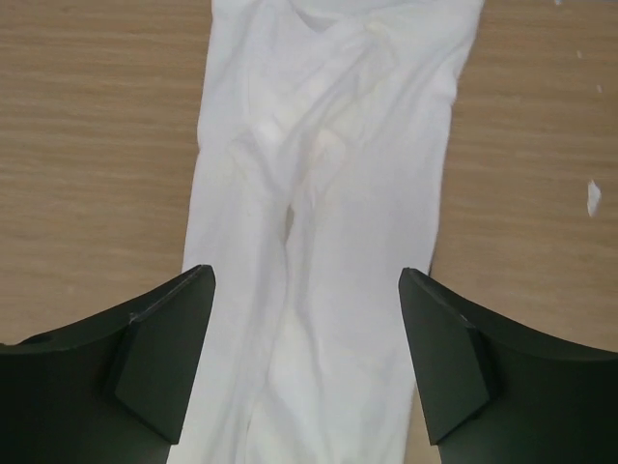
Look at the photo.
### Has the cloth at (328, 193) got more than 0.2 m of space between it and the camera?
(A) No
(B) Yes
(B)

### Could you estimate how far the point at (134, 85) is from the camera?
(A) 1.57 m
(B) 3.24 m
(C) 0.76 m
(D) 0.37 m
(D)

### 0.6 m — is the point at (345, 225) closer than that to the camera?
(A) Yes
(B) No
(A)

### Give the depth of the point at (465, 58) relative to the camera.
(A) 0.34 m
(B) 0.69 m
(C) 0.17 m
(A)

